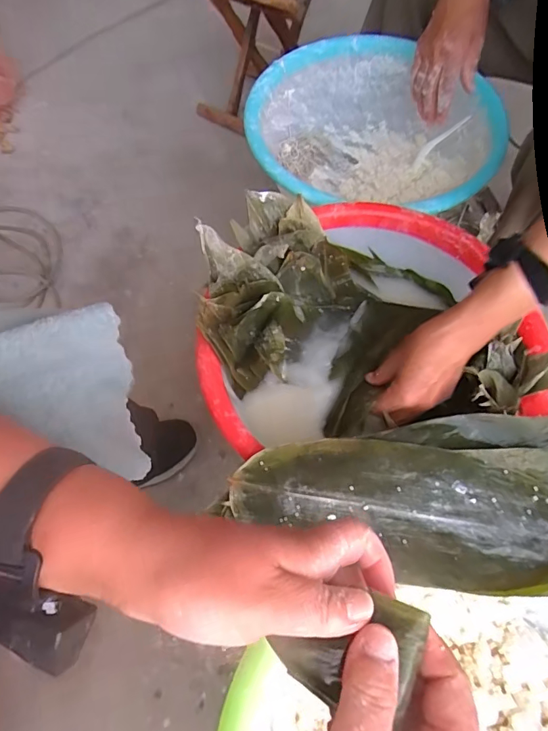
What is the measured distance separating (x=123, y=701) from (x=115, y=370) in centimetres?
51.8

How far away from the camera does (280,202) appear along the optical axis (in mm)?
488

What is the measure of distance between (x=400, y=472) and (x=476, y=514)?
0.07 m

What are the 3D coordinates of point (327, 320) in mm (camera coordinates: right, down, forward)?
(66, -55, 554)

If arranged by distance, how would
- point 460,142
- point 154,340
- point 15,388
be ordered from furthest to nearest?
point 154,340, point 460,142, point 15,388

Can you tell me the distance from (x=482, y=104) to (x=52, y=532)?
70.8 cm

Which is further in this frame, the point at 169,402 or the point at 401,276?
the point at 169,402

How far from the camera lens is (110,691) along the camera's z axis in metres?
0.62

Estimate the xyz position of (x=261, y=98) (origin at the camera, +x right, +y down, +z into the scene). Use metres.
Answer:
(-0.018, -0.385, 0.649)

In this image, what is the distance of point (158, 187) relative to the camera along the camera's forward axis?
3.707 feet

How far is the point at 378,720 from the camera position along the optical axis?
182 mm

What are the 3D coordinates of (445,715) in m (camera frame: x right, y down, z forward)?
(0.074, 0.150, 0.193)

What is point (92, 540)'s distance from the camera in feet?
0.67

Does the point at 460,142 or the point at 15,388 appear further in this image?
the point at 460,142

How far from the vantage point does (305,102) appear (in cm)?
74.6

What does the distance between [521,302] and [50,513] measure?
39.4 centimetres

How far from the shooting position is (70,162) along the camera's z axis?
1.20 m

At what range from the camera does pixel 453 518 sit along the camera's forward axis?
1.267ft

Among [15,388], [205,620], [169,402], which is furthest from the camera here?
[169,402]

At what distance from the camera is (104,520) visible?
0.21 metres

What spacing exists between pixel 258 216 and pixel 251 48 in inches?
33.15

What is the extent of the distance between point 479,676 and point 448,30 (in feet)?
2.30

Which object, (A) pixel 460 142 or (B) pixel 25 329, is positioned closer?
(B) pixel 25 329
